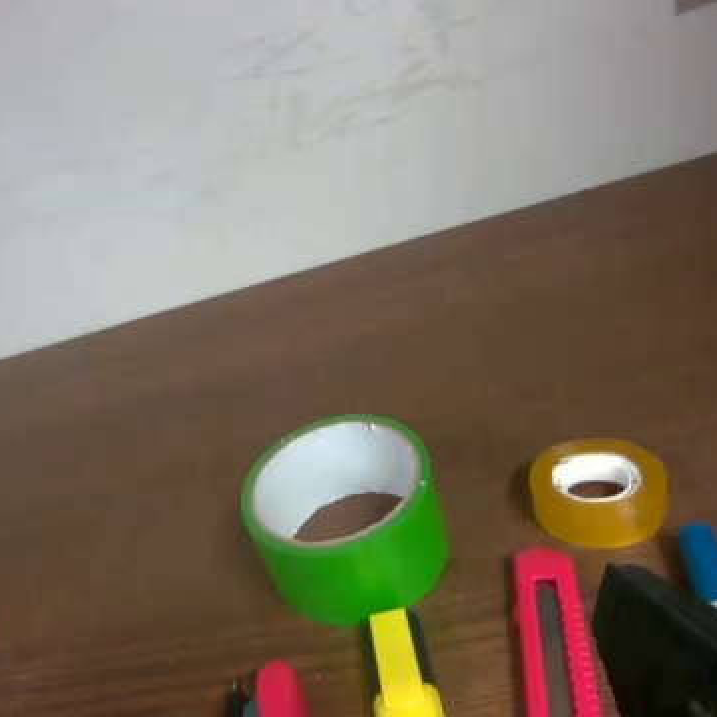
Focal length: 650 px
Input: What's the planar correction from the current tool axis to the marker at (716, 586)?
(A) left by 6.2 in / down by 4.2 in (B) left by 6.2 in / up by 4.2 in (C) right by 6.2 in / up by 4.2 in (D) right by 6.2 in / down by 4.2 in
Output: (D) right by 6.2 in / down by 4.2 in
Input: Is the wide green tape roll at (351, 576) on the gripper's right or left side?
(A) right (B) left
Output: (A) right
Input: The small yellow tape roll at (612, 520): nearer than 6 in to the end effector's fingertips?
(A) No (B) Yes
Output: (A) No
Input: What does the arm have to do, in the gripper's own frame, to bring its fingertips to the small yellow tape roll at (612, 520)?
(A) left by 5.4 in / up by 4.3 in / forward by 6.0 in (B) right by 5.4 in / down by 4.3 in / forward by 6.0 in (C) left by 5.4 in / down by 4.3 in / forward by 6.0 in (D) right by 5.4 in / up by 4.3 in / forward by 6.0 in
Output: (B) right by 5.4 in / down by 4.3 in / forward by 6.0 in
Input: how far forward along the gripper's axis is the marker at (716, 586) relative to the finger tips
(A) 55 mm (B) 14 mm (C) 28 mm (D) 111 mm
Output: (D) 111 mm
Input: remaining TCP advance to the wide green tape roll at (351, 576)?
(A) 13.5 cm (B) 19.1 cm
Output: (A) 13.5 cm
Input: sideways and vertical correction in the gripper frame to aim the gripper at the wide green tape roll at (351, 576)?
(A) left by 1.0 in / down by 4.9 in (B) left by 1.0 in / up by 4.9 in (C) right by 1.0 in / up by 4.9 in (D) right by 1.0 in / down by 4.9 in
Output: (D) right by 1.0 in / down by 4.9 in
